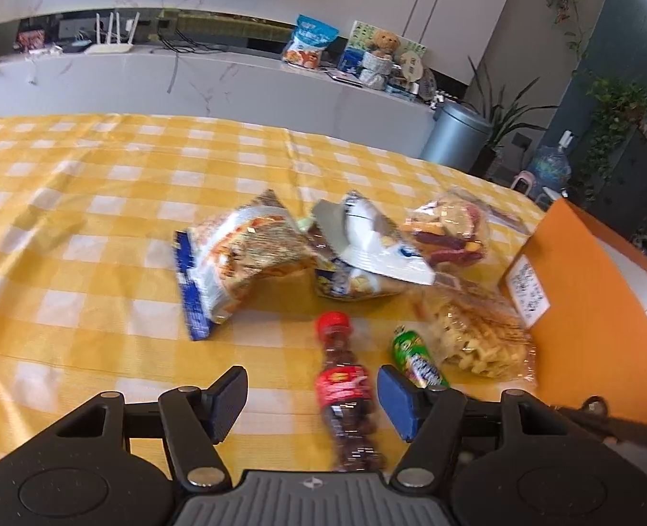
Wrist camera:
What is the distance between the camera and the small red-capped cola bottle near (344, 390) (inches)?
6.8in

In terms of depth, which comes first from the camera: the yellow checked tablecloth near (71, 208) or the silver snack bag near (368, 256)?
The silver snack bag

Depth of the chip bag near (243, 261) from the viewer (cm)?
19.1cm

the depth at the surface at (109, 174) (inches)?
11.2in

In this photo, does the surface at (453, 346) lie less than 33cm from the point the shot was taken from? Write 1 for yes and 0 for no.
1

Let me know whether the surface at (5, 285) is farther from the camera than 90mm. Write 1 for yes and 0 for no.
1

